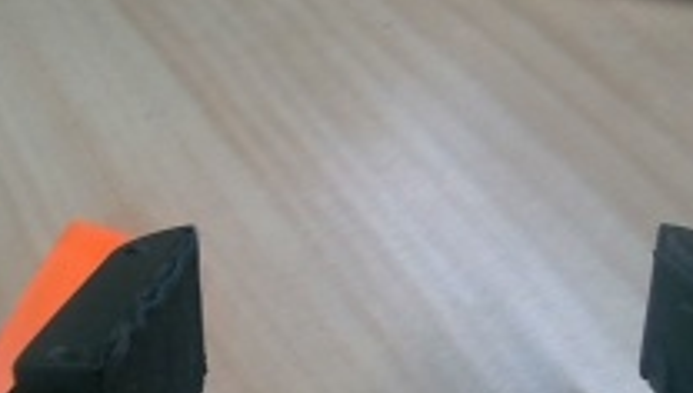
Input: Estimate depth: the spot at (481, 261). Report lengths in millimetres. Digits only.
Output: 144
Input: camera to the spot at (678, 41) distance pls
Report lengths in millimetres. Digits only.
Output: 166
Input: Tell me the distance between the camera and the spot at (178, 258). Report lengths in millimetres. Digits only.
Output: 90
Input: Let me know the depth of the spot at (218, 311). Report lengths in millimetres. Digits only.
Output: 146
Input: Looking at this photo, would you say the spot at (491, 214) is nearer to the camera than the spot at (11, 8)?
Output: Yes
Input: Estimate how far the spot at (481, 261) lies from the spot at (178, 258) in the physical scene. Report lengths in millimetres. Digits only.
Output: 72
Input: how far away is the spot at (144, 364) from the camera in this shot
Report lengths in millimetres. Digits only.
Output: 77
